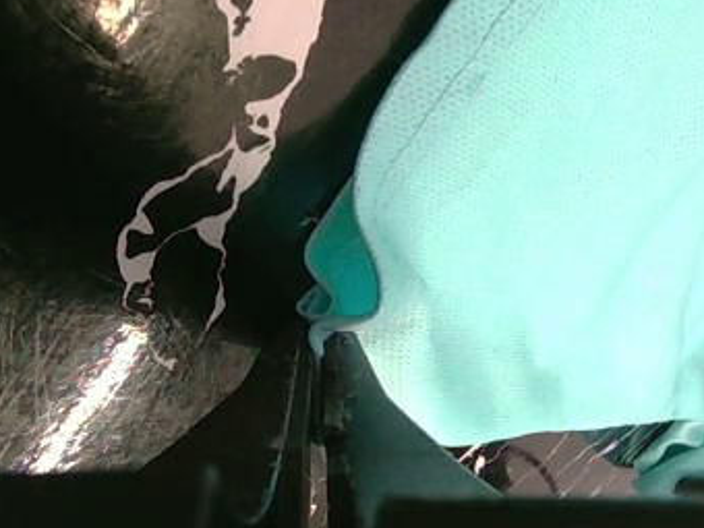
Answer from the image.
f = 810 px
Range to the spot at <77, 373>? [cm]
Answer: 12.1 centimeters.
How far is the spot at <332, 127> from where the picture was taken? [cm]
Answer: 11.8 centimeters.
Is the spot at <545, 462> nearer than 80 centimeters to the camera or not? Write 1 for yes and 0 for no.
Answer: 1
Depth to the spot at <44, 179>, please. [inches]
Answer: 3.7 inches.
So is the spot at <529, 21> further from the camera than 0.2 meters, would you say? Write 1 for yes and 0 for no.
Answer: 0
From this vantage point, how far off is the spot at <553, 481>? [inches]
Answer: 15.0 inches.
